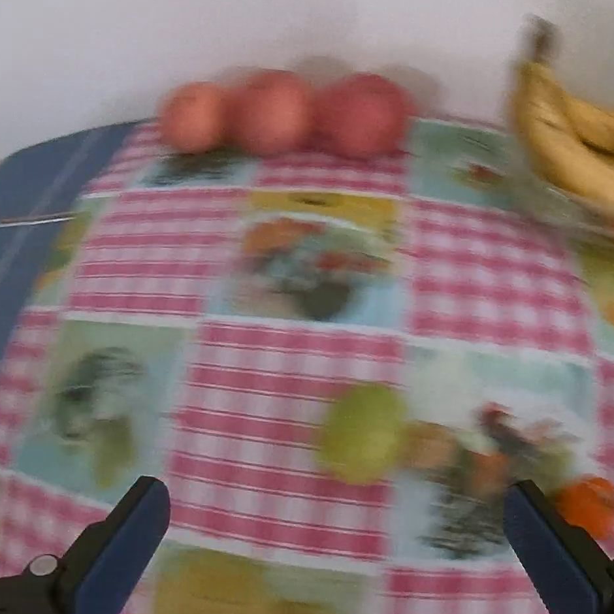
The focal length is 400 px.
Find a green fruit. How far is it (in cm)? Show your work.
Position in the image: (363, 428)
Edges: (355, 483), (369, 383)
Apparent size = sqrt((369 - 355)^2 + (483 - 383)^2) = 101 px
Real size ≈ 4.7 cm
Depth = focal length * real size / apparent size = 400 * 4.7 / 101 = 18.6 cm
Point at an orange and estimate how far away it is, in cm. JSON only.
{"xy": [588, 502], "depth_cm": 16.1}
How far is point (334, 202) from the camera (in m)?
0.282
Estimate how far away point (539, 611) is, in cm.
16.3
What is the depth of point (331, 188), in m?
0.291
